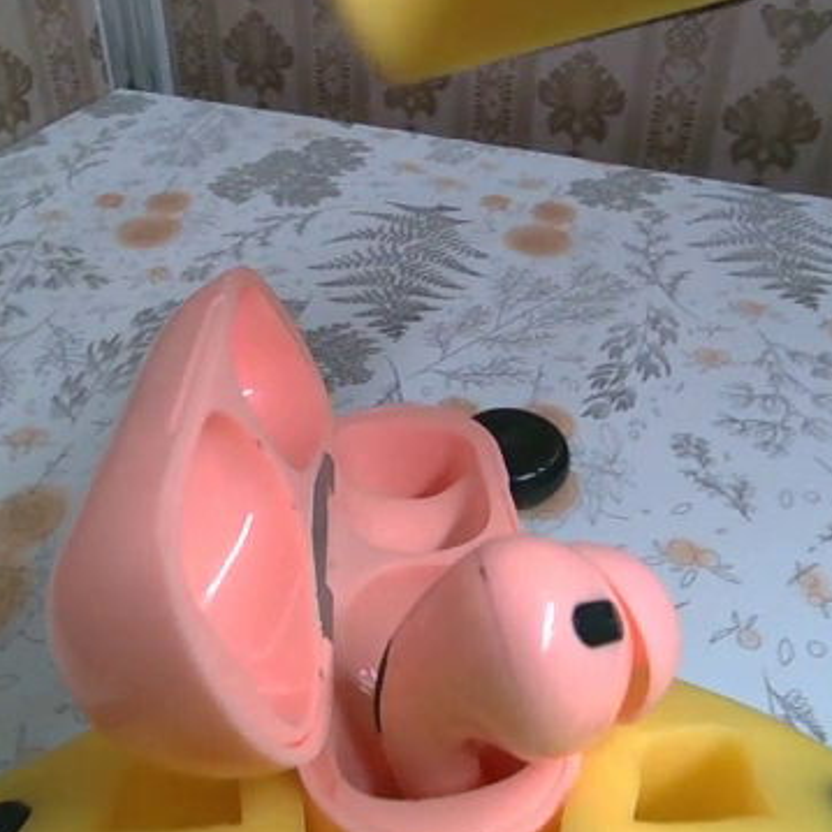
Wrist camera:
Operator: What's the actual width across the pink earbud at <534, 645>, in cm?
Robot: The pink earbud at <534, 645>: about 1.4 centimetres.
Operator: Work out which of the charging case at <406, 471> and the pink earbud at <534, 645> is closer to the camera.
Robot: That would be the pink earbud.
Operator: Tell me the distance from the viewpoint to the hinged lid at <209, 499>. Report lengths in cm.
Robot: Depth: 6.5 centimetres.
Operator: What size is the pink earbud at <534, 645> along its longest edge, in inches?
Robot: Approximately 0.9 inches.
